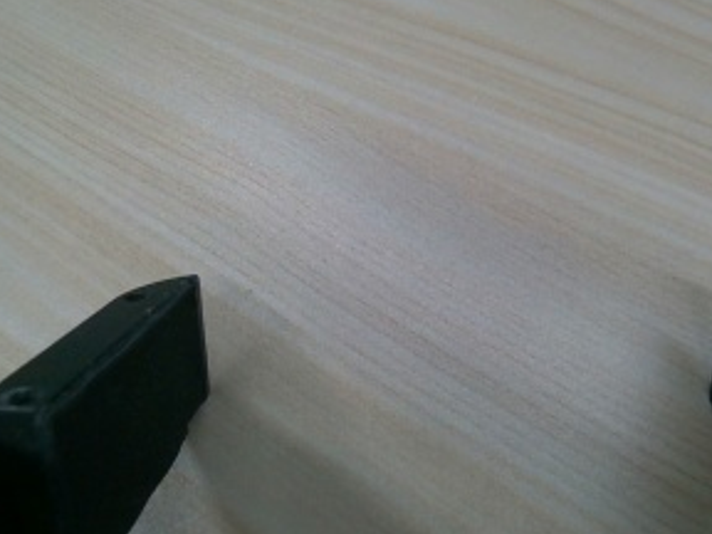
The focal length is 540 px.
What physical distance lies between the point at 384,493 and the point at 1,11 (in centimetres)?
16.0

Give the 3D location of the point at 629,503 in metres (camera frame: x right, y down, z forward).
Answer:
(0.046, 0.040, 0.088)

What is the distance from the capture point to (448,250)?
111mm

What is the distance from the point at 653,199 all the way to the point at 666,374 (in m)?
0.04

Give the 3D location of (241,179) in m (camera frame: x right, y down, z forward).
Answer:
(-0.025, -0.020, 0.123)

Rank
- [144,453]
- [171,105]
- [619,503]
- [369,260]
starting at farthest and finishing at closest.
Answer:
[171,105] → [369,260] → [619,503] → [144,453]

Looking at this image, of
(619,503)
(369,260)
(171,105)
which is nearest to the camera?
(619,503)

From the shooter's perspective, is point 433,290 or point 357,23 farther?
point 357,23

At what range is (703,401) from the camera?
0.09 metres

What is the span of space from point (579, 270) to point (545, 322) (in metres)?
0.01

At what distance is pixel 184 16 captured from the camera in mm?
148

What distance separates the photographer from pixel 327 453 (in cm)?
9.6

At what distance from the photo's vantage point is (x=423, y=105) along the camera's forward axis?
128mm

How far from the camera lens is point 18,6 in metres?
0.15

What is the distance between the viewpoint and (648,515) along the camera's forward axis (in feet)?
0.28

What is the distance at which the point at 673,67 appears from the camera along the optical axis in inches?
5.04

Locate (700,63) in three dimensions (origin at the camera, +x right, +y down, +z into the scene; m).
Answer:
(0.088, -0.052, 0.128)

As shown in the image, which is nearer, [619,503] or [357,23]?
[619,503]

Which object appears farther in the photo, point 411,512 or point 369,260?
point 369,260

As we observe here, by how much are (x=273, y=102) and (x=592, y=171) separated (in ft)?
0.25

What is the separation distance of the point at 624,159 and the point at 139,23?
0.13 m

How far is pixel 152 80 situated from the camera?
13.8cm

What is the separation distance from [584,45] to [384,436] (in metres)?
0.11
